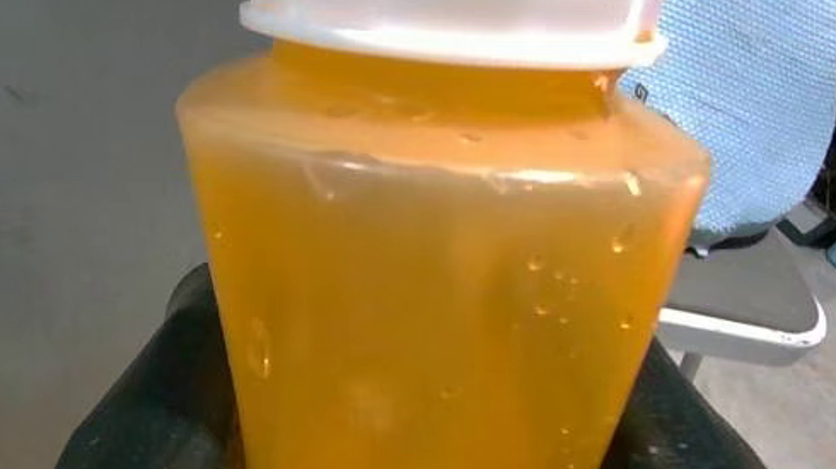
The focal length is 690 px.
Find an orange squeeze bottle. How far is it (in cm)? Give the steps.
Pixel: (439, 335)
Edges: (215, 293), (694, 219)
Size in pixels = √((694 − 215)² + (293 − 219)²) = 485 px
Actual size ≈ 4.2 cm
Distance from the camera = focal length × actual size / size in pixels = 690 × 4.2 / 485 = 6.0 cm
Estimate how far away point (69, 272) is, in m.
0.34
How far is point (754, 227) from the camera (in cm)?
66.9
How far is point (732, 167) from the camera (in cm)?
64.0
